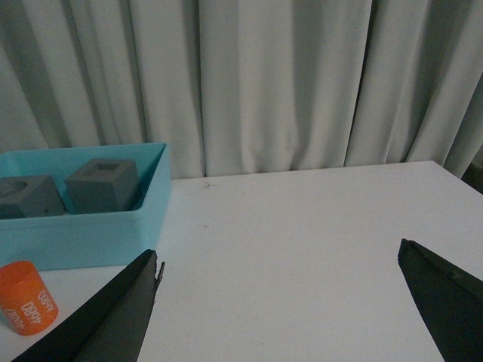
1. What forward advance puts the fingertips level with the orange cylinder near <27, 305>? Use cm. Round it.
15cm
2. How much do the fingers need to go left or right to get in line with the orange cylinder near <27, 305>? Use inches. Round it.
left by 10in
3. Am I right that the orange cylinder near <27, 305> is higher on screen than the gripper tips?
no
